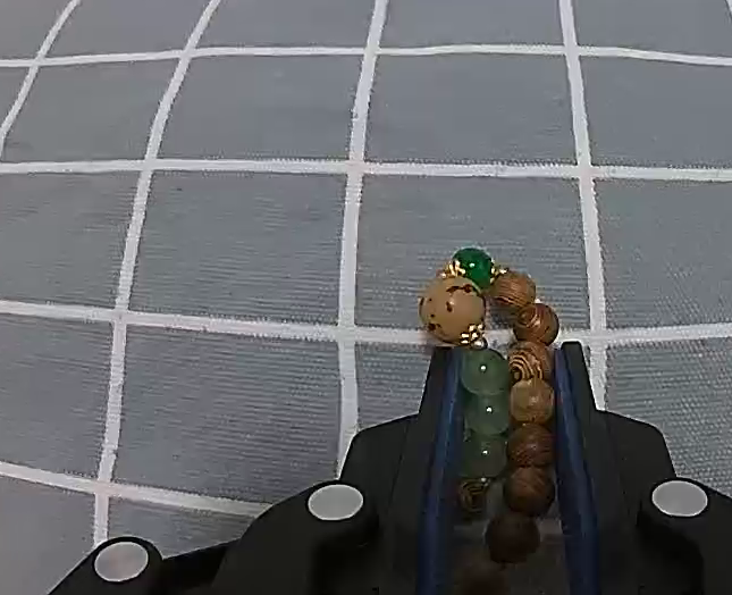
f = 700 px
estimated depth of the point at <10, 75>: 18.1 cm
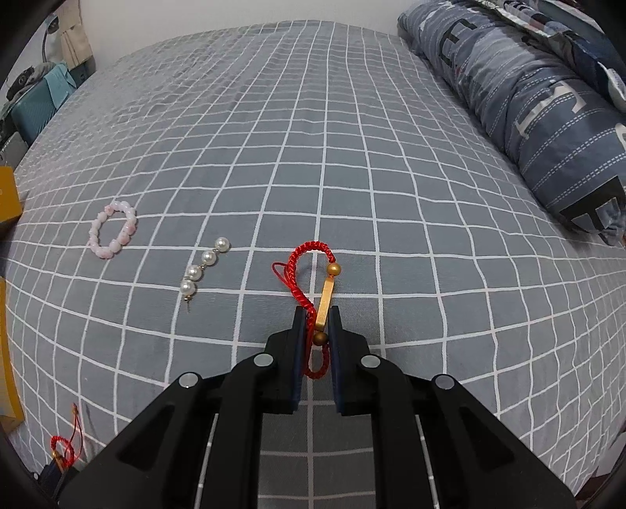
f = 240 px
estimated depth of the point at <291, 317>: 15.8 cm
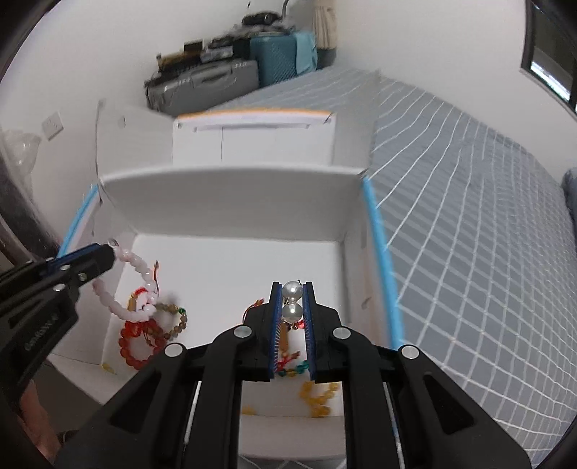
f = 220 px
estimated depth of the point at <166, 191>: 22.8 cm
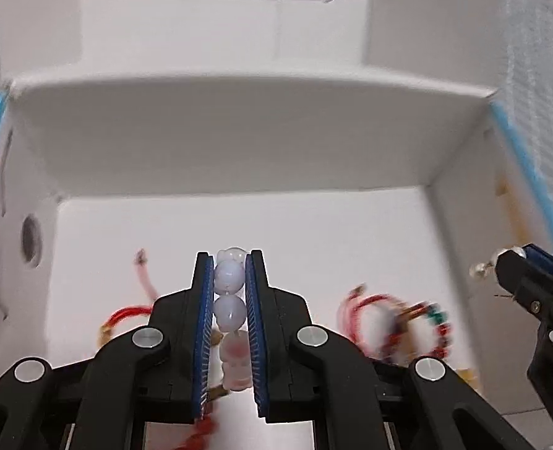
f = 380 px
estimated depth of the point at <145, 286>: 25.0 cm
